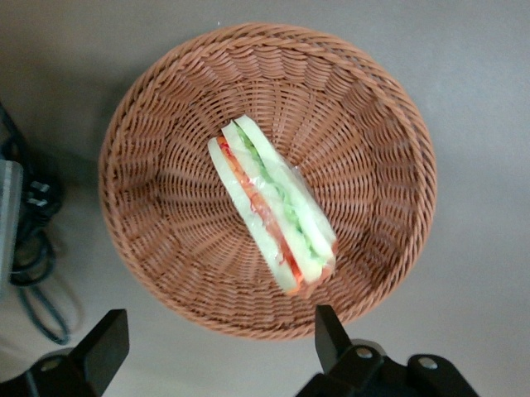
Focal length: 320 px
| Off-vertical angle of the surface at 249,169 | 44 deg |
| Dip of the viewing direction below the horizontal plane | 70 deg |
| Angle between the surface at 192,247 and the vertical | 85 deg |
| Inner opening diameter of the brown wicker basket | 10.8 inches |
